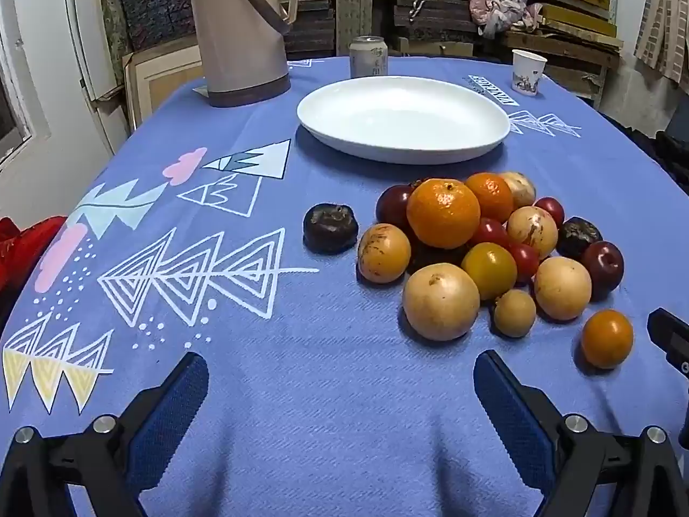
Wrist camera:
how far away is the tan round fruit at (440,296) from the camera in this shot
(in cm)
Its depth is about 17.0 cm.
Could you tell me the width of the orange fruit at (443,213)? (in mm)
About 46 mm, judging by the image.
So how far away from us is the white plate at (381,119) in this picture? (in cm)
39.9 cm.
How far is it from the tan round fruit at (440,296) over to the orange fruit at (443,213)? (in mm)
approx 51 mm
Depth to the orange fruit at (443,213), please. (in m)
I'd say 0.188 m.
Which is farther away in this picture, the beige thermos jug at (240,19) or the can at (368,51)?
The can, I'd say.
